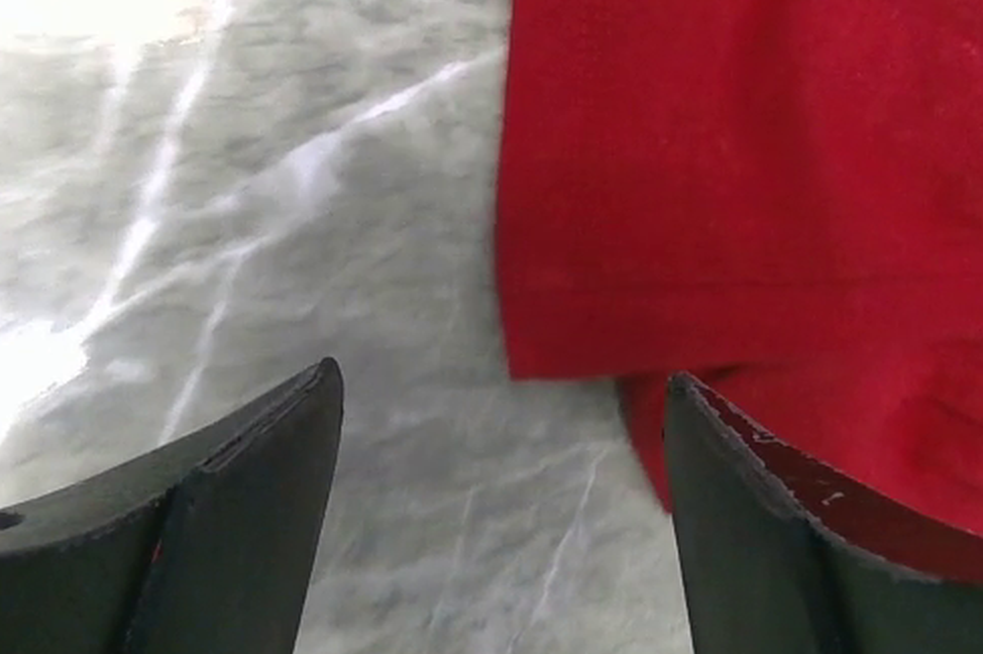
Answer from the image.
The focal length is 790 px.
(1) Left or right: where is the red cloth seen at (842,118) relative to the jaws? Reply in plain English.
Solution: My answer: right.
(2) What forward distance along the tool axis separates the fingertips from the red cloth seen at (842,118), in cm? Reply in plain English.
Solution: Still 6.5 centimeters.
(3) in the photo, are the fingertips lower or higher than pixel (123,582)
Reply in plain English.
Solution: The fingertips are higher in the photo.
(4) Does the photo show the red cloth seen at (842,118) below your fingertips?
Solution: No.
